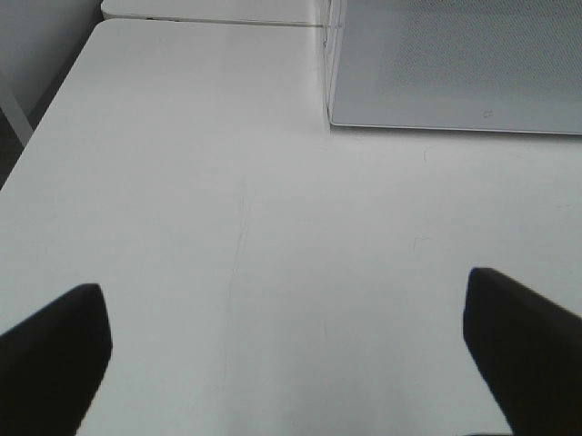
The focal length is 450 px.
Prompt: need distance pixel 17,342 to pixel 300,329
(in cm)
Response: They're about 30.7cm apart.

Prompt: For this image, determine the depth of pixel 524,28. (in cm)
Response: It's 43.1cm away.

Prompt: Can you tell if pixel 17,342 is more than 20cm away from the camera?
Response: no

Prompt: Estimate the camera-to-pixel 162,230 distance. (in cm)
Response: Approximately 44.0cm.

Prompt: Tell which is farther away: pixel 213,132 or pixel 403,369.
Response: Probably pixel 213,132.

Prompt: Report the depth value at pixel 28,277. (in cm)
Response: Estimated at 40.4cm.

